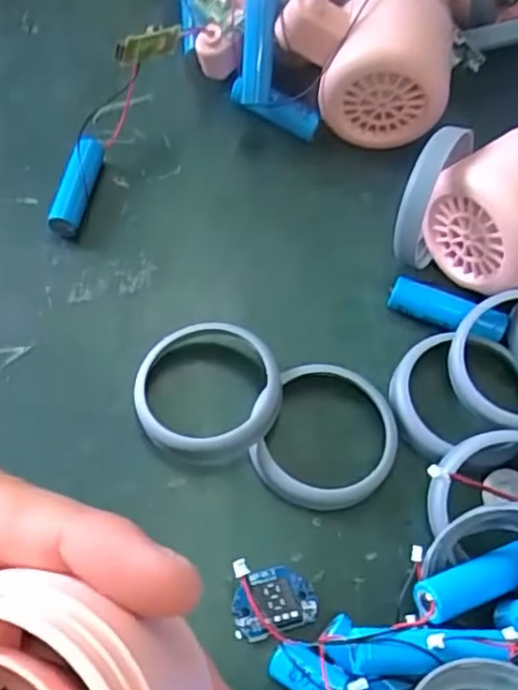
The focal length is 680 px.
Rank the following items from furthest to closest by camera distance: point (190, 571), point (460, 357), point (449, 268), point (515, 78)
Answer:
point (515, 78)
point (449, 268)
point (460, 357)
point (190, 571)

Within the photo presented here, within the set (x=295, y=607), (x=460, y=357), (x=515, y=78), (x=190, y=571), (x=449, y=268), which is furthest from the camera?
(x=515, y=78)

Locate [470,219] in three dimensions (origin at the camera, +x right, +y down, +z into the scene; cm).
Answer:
(8.5, -5.0, 28.7)

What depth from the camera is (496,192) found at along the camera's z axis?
0.27m

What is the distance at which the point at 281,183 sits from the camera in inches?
13.20

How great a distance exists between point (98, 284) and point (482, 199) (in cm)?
16.2

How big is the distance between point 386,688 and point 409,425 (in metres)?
0.10

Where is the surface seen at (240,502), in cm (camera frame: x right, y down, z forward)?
(-0.7, 6.1, 25.8)

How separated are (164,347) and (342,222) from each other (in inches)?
4.33

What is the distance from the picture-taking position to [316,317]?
302 mm

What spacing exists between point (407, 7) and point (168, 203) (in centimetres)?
13.6

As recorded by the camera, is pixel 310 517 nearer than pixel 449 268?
Yes

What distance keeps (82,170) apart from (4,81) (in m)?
0.09

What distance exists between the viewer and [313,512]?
261mm

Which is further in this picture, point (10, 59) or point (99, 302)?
point (10, 59)

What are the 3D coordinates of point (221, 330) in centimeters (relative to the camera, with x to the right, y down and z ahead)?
(-1.6, -0.6, 27.8)

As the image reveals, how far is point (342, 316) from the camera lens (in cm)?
30.4

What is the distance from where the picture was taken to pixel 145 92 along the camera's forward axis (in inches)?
13.86

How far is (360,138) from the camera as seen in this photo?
0.34 meters

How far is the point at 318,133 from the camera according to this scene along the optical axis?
0.35m

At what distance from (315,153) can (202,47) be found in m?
0.08

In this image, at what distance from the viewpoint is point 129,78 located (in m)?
0.32

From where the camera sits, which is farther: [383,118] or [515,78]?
[515,78]
